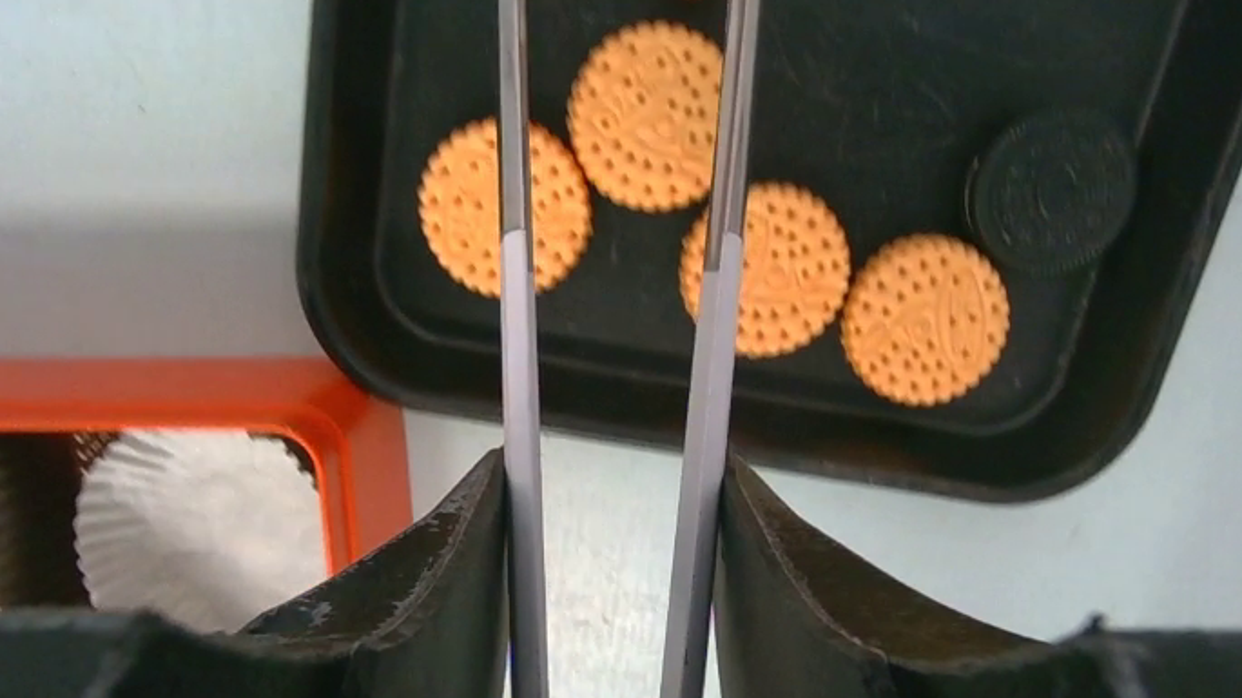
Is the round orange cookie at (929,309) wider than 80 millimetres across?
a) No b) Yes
a
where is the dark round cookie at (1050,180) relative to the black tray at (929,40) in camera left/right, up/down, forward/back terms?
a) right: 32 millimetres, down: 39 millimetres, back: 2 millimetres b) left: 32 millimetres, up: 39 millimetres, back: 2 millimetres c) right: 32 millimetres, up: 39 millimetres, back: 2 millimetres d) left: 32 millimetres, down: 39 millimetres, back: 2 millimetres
a
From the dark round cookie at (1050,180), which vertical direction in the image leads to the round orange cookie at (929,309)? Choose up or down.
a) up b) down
b
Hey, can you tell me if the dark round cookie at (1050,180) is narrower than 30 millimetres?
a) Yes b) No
b
